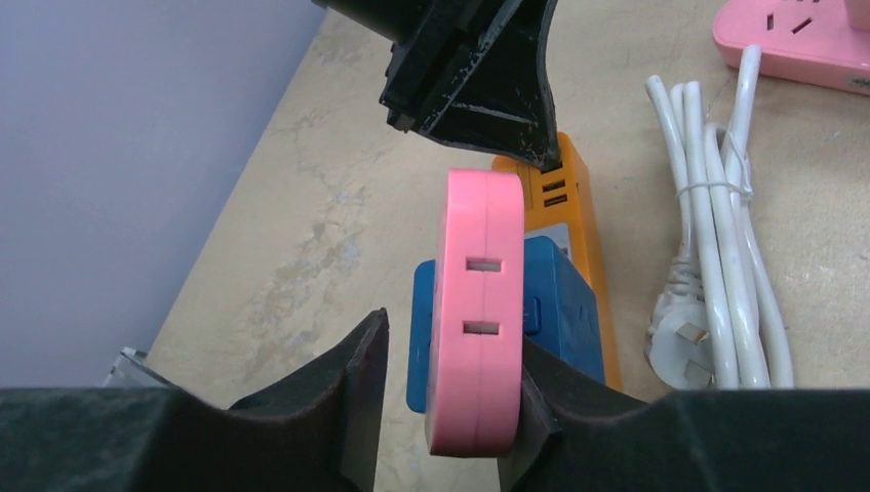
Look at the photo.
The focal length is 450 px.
If the blue adapter cube at column 559, row 309 were picked up and set down right beside the pink plug at column 480, row 309, would it have moved mostly toward the camera or away from the camera?
Answer:
Toward the camera.
Moving straight at a fixed speed, which of the pink plug at column 480, row 309 or the blue adapter cube at column 559, row 309 would take the camera more seconds to touch?
Answer:
The blue adapter cube.
